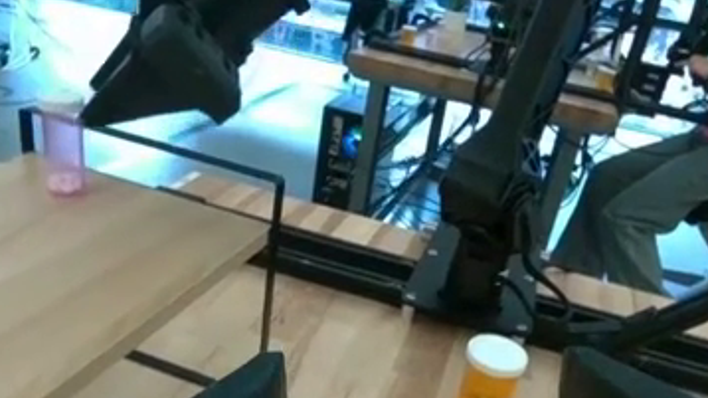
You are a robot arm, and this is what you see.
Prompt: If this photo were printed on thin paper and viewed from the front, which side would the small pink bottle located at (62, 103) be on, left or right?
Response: Left

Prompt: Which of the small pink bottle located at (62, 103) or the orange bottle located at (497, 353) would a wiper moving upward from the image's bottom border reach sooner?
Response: The orange bottle

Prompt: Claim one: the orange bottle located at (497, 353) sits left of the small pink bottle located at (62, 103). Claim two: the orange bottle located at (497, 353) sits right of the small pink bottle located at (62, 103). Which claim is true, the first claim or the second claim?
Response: The second claim

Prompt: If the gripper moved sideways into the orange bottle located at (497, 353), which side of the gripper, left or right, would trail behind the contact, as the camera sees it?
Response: Left

